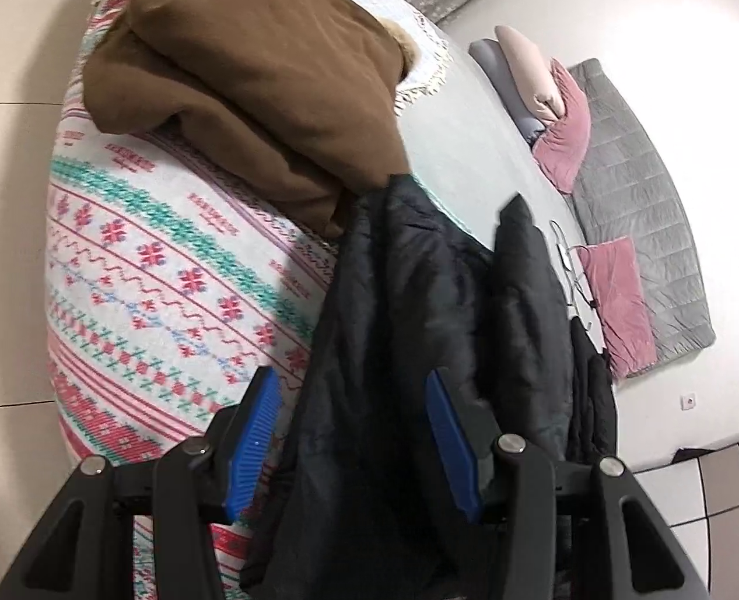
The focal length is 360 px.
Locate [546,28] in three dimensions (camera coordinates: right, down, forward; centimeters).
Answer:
(122.0, -179.3, 167.9)

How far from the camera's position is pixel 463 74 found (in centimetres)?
103.7

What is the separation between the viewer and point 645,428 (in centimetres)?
154.0

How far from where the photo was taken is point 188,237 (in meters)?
0.19

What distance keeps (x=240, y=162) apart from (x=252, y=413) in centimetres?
17.2

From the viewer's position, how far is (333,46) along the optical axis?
265mm

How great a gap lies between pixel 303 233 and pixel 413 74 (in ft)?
1.81

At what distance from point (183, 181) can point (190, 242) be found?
0.144ft

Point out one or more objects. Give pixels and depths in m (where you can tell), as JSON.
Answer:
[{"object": "patterned blanket", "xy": [150, 270], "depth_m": 0.172}, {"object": "grey headboard", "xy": [640, 200], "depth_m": 1.452}, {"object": "black quilted garment", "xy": [412, 328]}, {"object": "folded brown coat", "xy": [249, 72], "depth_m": 0.168}]

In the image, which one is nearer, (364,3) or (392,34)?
(392,34)

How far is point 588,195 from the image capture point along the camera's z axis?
1601mm

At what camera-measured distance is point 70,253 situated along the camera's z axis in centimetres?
15.7

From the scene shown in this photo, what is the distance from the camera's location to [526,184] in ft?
3.51

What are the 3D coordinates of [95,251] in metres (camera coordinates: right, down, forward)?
(-0.154, -0.026, 0.159)

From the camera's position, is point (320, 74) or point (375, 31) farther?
point (375, 31)

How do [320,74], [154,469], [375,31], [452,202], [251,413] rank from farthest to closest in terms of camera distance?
[452,202], [375,31], [320,74], [251,413], [154,469]

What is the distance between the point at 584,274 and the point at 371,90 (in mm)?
1517

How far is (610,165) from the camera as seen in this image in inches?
60.11
